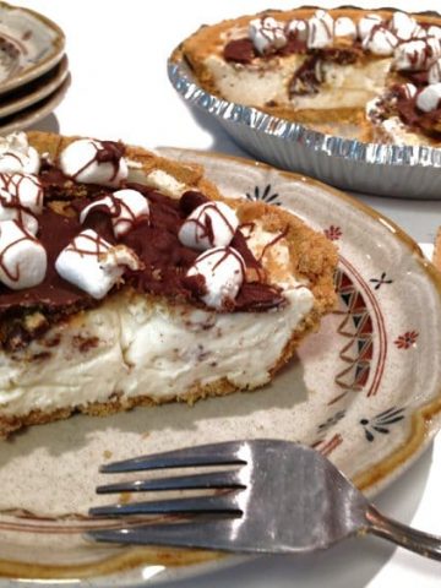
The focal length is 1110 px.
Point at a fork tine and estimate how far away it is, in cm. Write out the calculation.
Location: (170, 506)
Edge pixels: (90, 511), (235, 504)
Apparent size = √((235 − 90)² + (511 − 504)²) = 145 px
Physical size ≈ 4.2 cm
Depth = focal length × physical size ÷ apparent size = 1110 × 4.2 ÷ 145 = 32.2 cm
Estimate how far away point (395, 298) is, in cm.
39.3
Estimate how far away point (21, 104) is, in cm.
44.7
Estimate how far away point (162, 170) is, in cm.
41.0
